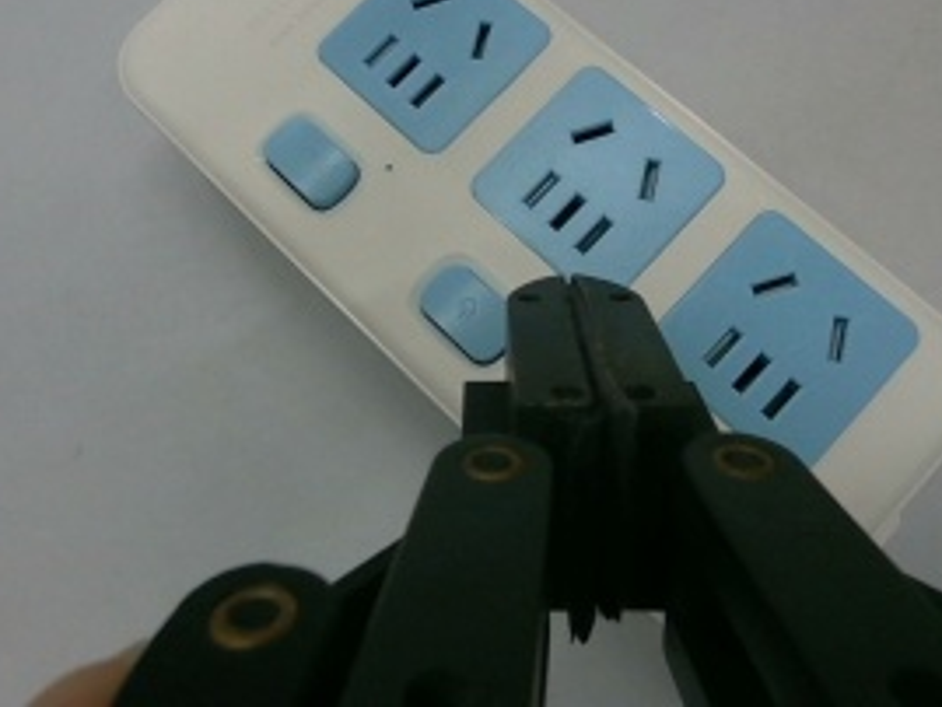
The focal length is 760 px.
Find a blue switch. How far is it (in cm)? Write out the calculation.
Pixel: (309, 159)
Opposite edges: (290, 185), (335, 140)
Size in pixels = sqrt((335 - 290)^2 + (185 - 140)^2) = 64 px
Actual size: about 1.2 cm
Distance = focal length * actual size / size in pixels = 760 * 1.2 / 64 = 14.2 cm
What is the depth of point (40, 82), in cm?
18.5
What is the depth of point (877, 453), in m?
0.131
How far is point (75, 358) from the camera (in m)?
0.170
